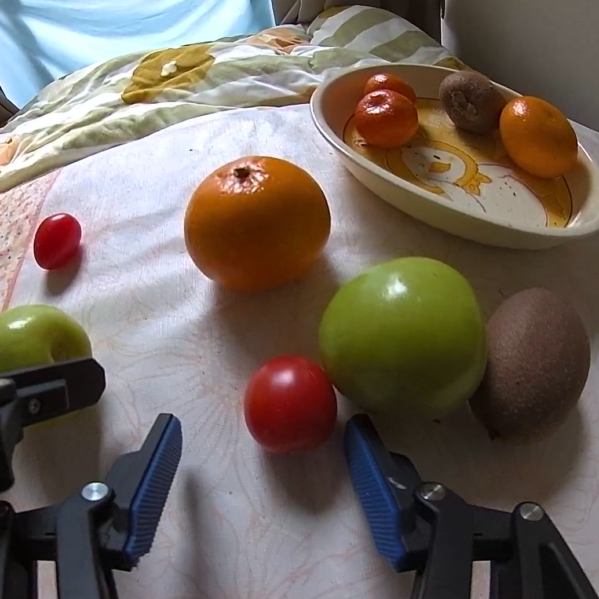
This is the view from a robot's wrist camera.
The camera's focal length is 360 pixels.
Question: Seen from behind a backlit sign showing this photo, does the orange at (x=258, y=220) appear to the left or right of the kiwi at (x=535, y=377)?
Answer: Right.

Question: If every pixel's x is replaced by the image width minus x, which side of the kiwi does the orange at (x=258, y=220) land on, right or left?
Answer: Right.

